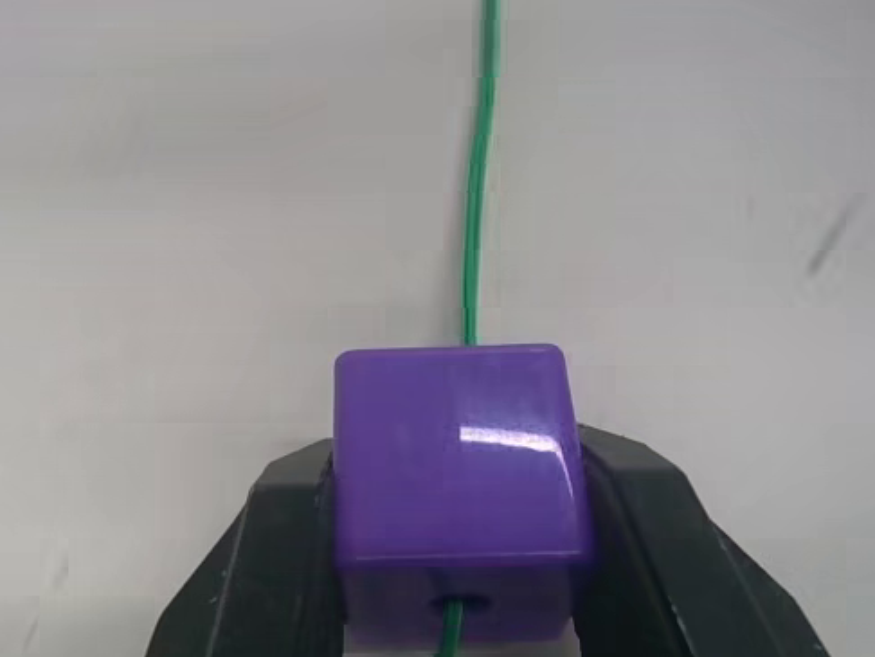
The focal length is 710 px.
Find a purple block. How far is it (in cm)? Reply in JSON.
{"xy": [461, 492], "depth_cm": 7.6}
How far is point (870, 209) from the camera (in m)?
0.117
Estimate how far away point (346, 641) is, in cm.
9.0
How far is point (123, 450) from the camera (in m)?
0.108
